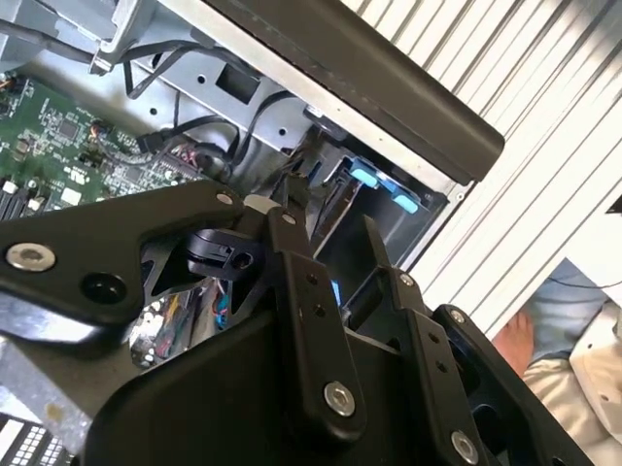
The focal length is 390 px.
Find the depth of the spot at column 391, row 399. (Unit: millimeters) 79 millimeters
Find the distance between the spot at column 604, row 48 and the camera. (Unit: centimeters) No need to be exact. 37 centimeters
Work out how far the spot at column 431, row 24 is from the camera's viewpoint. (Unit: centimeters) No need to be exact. 34 centimeters
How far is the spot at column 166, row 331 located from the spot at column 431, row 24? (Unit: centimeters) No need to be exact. 35 centimeters
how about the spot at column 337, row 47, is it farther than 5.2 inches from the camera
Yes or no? yes
